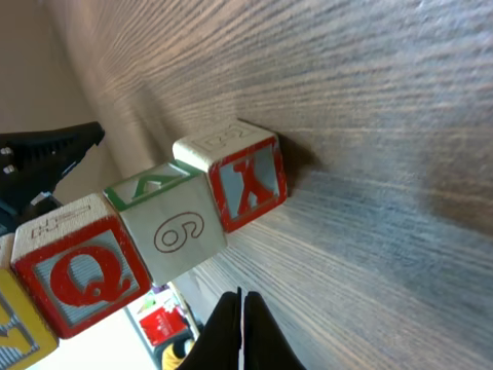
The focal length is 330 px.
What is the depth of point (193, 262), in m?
0.117
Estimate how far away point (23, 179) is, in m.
0.207
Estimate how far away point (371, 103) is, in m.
0.079
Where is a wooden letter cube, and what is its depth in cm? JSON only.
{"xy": [77, 265], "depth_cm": 9.3}
